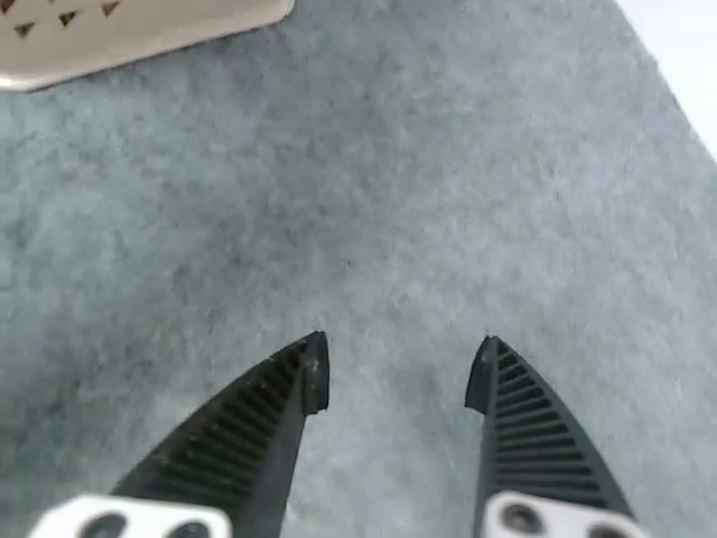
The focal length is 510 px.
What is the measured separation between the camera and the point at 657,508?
267mm

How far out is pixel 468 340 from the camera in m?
0.255

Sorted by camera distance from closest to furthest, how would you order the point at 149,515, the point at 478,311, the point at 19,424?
the point at 149,515 → the point at 19,424 → the point at 478,311

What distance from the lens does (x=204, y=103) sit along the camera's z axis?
0.792 ft

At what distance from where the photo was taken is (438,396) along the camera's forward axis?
24.8 cm

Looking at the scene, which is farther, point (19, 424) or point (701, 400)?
point (701, 400)

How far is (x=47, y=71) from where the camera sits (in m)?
0.228

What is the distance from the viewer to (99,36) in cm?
23.4

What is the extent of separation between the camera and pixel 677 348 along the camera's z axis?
28.2 centimetres

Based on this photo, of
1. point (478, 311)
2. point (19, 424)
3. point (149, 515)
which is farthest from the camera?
point (478, 311)

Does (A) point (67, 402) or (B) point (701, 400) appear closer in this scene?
(A) point (67, 402)

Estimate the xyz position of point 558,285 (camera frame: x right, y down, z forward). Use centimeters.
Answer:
(10.8, 1.1, 27.0)

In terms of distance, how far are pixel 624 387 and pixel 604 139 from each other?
0.136m

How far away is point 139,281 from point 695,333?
0.961 feet

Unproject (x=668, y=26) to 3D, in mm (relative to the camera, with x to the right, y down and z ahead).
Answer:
(173, -131, 281)

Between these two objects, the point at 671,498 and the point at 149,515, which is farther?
the point at 671,498

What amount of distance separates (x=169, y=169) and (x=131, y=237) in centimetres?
3.5

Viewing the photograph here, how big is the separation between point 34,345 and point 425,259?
0.177 m

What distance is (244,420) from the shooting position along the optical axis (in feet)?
0.324

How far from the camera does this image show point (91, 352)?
0.217 metres

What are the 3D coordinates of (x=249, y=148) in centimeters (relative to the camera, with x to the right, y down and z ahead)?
(-5.0, -5.5, 24.3)

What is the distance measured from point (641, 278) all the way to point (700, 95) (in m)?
0.109

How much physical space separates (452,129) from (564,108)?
7.0 cm
